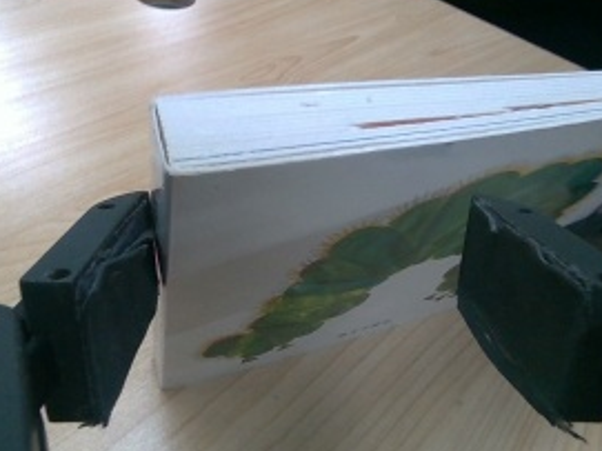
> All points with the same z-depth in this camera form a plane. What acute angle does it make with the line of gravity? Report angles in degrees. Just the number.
45
